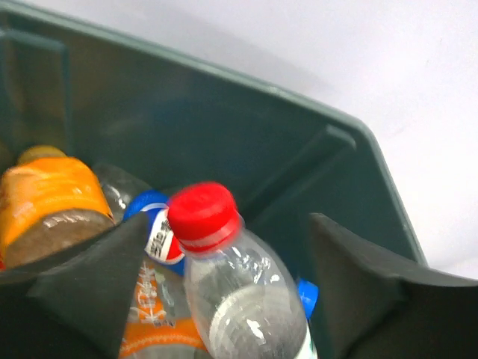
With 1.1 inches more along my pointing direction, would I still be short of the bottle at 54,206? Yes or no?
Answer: no
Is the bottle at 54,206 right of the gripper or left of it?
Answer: left
